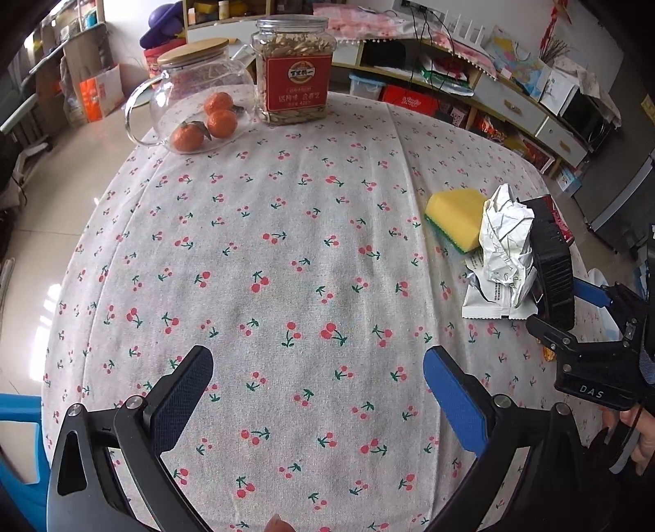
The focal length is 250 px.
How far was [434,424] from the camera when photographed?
0.14m

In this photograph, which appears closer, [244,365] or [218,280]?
[244,365]

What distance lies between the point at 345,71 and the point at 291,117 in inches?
44.00

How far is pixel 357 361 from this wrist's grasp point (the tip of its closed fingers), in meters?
0.05

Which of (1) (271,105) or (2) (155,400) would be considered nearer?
(2) (155,400)

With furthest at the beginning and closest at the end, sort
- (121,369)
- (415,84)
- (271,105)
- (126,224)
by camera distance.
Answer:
(415,84) > (271,105) > (126,224) > (121,369)

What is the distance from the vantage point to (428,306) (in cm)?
18.5

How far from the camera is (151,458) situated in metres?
0.04

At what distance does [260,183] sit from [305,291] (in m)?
0.12

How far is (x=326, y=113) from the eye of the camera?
30.2 cm

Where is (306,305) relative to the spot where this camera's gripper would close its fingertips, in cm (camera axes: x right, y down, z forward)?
(-0.9, -1.4, 4.7)

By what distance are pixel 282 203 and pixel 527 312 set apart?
9.71 inches

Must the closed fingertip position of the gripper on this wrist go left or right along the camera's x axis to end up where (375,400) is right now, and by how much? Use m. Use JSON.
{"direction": "right", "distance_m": 0.037}

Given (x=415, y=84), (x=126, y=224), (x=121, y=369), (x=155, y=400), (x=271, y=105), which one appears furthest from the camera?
(x=415, y=84)

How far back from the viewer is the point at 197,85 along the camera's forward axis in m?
0.19

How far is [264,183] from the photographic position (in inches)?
8.92

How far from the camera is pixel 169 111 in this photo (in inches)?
7.53

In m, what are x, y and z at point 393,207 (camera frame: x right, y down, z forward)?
(0.071, -0.066, 0.229)

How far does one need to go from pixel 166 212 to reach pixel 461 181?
1.142ft

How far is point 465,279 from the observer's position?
211 millimetres

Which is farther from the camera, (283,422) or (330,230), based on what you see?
(330,230)

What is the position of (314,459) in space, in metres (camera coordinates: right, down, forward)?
(-0.004, 0.117, 0.130)

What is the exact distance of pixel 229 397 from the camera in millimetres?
143

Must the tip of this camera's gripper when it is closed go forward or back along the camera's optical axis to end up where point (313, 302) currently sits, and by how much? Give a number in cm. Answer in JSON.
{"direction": "forward", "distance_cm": 4.9}

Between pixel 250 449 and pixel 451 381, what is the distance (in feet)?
0.42

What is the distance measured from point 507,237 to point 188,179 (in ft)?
0.97

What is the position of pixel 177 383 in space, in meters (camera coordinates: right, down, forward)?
(-0.051, 0.039, 0.074)
